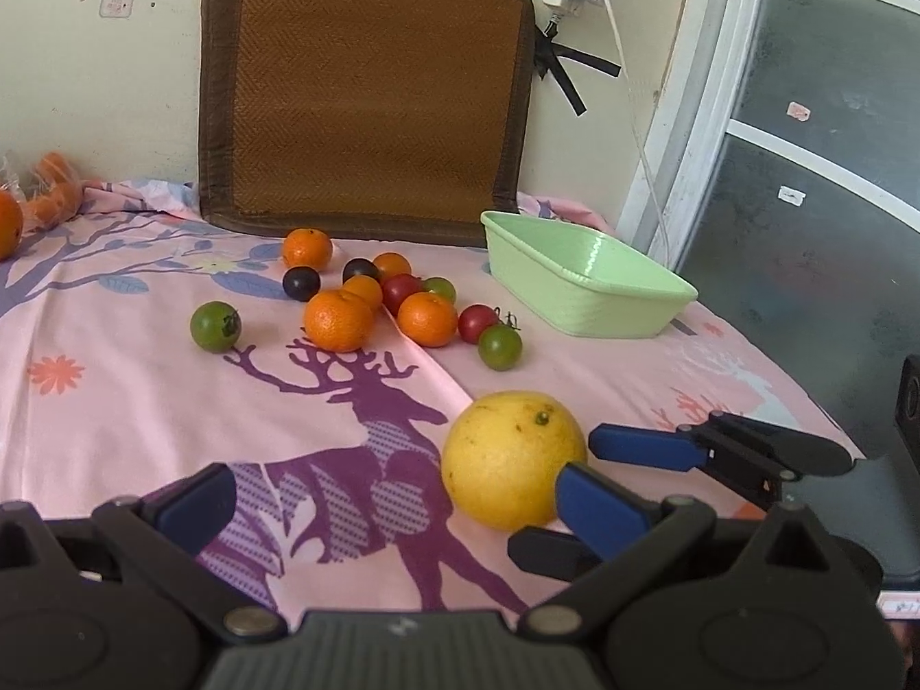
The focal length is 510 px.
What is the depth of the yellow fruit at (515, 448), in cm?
20.9
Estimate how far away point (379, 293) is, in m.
0.335
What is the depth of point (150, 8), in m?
0.377
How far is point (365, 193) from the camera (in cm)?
55.7
